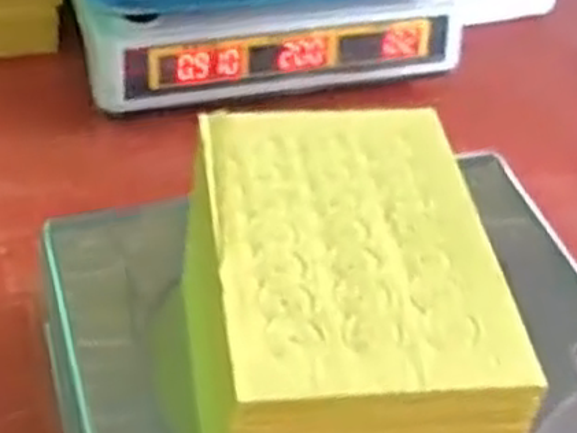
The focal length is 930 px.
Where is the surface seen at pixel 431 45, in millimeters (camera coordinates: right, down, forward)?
(118, -142, 775)

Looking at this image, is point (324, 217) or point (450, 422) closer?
point (450, 422)

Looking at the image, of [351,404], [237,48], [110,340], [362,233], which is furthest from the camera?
[237,48]

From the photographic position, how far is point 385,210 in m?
0.415

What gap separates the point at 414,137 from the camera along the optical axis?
17.60 inches

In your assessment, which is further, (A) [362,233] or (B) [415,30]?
(B) [415,30]

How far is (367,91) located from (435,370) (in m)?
0.480

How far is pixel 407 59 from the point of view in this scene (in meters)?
0.775

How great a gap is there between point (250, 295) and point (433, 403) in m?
0.080

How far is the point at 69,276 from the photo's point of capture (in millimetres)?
513

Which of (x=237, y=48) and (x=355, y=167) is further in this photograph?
(x=237, y=48)

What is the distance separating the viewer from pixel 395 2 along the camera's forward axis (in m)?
0.764

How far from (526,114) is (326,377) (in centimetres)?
52.8

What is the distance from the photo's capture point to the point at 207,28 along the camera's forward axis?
0.710 metres

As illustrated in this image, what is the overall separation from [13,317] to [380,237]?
0.943 feet

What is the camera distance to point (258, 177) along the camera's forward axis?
41.9cm

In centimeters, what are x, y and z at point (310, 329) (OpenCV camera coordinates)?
(0.8, 4.3, 36.5)

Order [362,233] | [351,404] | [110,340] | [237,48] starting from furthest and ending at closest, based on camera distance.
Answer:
1. [237,48]
2. [110,340]
3. [362,233]
4. [351,404]

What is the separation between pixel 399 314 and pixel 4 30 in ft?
1.637

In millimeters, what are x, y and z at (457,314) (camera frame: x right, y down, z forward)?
(66, 38, 378)

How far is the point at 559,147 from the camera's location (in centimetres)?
78.7

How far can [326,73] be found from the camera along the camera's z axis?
2.495 feet

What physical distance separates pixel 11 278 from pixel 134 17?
0.214m
